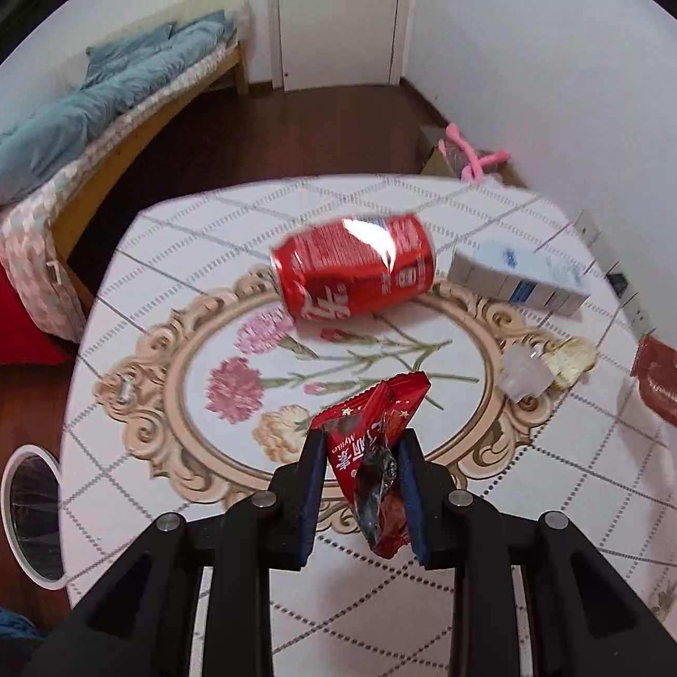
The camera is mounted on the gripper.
The real width of the red soda can is roughly 69 millimeters.
For the crumpled red snack wrapper versus the pale chip-like scrap, the deeper object is the pale chip-like scrap.
The distance from the camera to the table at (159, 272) is 257 millimeters.
Tip to tip, the red soda can measures about 105 millimeters.
